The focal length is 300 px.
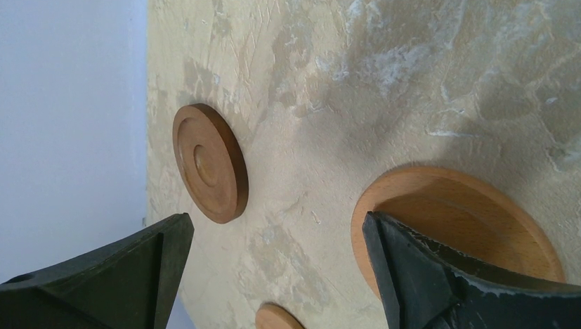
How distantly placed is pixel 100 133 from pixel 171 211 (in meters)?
0.134

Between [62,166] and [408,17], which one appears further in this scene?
[62,166]

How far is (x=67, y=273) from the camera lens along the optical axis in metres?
0.073

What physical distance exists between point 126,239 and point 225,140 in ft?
0.440

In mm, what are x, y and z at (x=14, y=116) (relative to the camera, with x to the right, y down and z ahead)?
(-283, -49, 312)

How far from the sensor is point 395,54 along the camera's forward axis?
12.5 centimetres

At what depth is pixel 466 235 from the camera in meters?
0.120

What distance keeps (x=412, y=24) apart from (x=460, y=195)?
0.070m

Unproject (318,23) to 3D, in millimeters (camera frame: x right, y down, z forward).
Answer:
(14, -69, 148)

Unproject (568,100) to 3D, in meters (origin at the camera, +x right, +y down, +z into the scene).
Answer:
(0.086, -0.020, 0.091)

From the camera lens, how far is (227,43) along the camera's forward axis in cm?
20.7

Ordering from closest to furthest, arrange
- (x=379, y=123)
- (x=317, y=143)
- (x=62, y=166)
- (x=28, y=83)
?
(x=379, y=123), (x=317, y=143), (x=28, y=83), (x=62, y=166)

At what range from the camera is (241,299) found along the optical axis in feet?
1.064

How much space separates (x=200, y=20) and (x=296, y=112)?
0.365 feet

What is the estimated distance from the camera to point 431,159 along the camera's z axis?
127 millimetres

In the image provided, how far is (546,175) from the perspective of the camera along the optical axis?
0.327 feet

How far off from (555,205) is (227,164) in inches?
7.68

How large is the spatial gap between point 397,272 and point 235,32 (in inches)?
6.75

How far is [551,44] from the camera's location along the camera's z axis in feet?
0.294

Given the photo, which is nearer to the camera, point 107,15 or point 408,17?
point 408,17

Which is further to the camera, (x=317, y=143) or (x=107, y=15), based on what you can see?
(x=107, y=15)

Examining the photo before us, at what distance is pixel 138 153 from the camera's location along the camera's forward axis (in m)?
0.457

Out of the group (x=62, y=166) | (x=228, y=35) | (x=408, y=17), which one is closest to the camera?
(x=408, y=17)
